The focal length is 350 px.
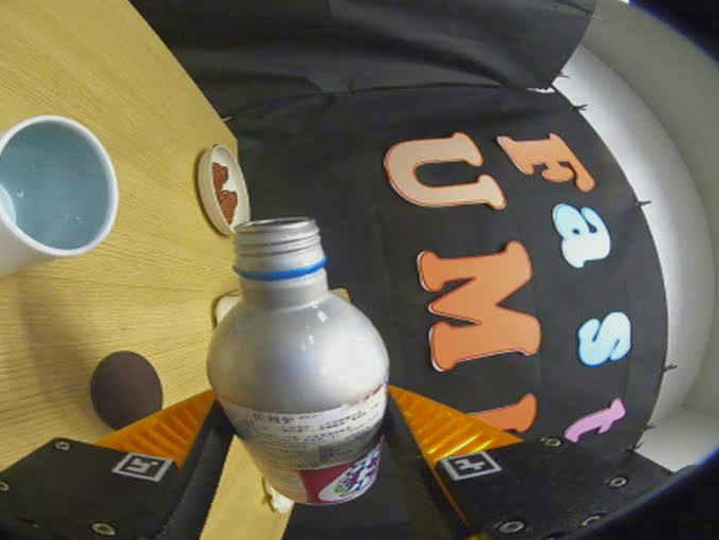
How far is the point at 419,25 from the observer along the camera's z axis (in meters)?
0.70

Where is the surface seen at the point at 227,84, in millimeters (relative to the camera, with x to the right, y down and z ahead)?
(-333, -587, 767)

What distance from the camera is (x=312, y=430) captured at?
10.1 cm

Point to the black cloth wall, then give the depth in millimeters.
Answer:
[458,88], 937 millimeters

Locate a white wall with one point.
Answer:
(712,226)

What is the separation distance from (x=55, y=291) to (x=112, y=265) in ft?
0.27

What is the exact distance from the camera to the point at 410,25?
0.70 m

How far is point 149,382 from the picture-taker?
0.29 meters

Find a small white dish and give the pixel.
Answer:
[221,187]

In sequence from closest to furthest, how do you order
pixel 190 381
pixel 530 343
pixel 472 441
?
pixel 472 441, pixel 190 381, pixel 530 343

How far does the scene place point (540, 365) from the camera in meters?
0.86

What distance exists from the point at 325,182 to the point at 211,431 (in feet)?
2.96

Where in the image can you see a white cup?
(8,199)

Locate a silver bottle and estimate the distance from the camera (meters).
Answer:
(297, 358), 0.098 meters

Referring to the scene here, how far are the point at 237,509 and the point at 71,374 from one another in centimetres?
40.3

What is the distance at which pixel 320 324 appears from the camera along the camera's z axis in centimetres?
10.5

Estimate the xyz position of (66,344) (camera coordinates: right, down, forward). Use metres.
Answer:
(-0.227, 0.069, 0.194)

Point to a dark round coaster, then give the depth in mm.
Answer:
(126, 389), 257 mm

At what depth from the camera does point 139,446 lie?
7.8cm

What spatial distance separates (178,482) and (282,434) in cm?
4.3

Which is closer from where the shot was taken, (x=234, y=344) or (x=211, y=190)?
(x=234, y=344)

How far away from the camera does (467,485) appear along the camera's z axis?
68 mm

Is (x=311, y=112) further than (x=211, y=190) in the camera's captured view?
Yes
